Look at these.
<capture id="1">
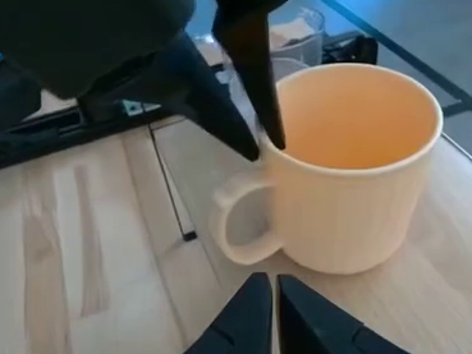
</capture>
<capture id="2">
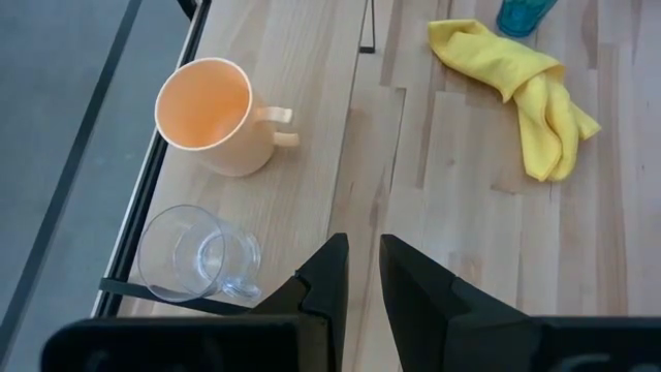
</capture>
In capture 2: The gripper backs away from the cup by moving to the right.
